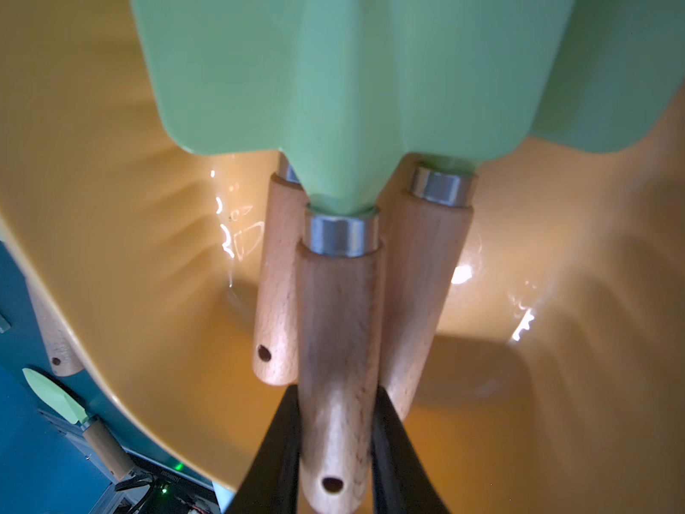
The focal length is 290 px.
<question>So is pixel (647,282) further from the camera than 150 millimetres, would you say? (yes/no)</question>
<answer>No</answer>
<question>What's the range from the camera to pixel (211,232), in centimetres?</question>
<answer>12.2 centimetres</answer>
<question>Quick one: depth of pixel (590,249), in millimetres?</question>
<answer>90 millimetres</answer>
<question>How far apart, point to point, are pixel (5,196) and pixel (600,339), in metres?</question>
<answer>0.155 metres</answer>
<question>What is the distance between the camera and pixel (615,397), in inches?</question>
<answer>3.2 inches</answer>
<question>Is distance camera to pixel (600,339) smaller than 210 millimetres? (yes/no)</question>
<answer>Yes</answer>
